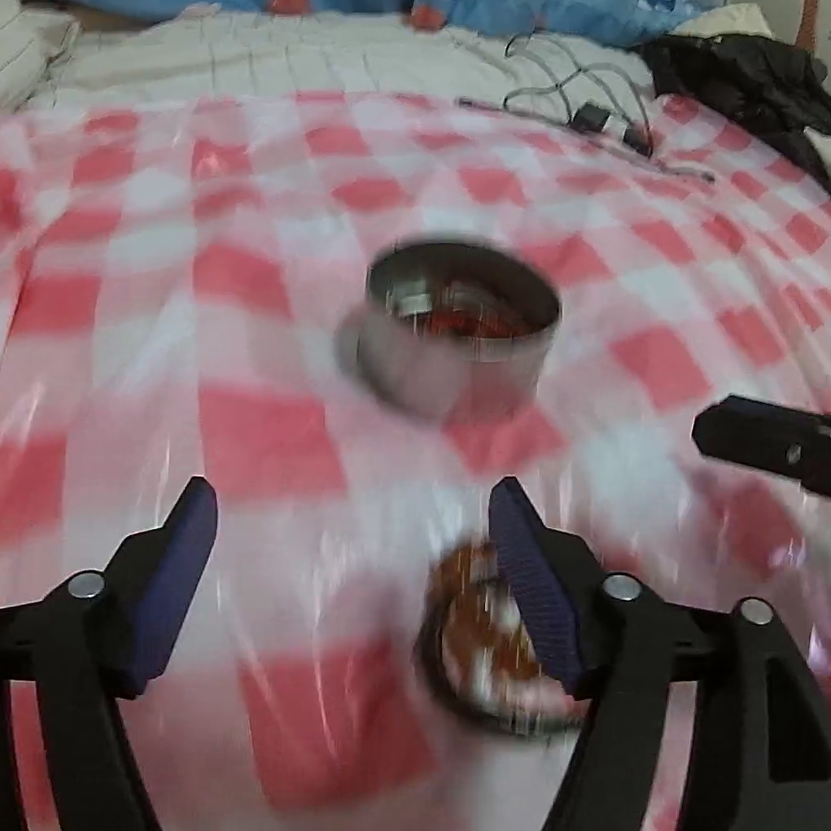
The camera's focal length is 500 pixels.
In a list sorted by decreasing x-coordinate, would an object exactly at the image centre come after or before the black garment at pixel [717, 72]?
after
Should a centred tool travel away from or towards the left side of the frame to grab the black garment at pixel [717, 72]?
away from
